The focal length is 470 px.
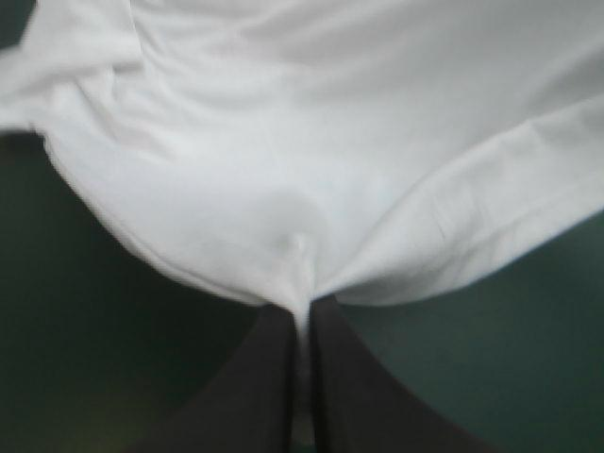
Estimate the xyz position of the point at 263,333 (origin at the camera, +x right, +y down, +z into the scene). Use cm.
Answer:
(-0.7, 2.6, 9.4)

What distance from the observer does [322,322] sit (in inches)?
3.85

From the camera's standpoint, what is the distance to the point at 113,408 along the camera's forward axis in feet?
0.997

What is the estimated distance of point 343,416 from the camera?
67mm

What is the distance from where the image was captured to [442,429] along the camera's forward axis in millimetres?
62

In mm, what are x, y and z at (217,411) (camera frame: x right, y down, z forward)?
(-12, 30, 68)

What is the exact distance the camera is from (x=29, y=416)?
0.981 feet

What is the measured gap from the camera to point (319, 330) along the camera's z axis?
3.74 inches

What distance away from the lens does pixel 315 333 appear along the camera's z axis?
9.6cm

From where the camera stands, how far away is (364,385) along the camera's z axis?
75 millimetres

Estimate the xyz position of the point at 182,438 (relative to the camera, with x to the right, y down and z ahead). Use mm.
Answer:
(-15, 30, 61)

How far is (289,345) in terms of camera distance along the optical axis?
93 mm

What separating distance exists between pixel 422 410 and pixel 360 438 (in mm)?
13
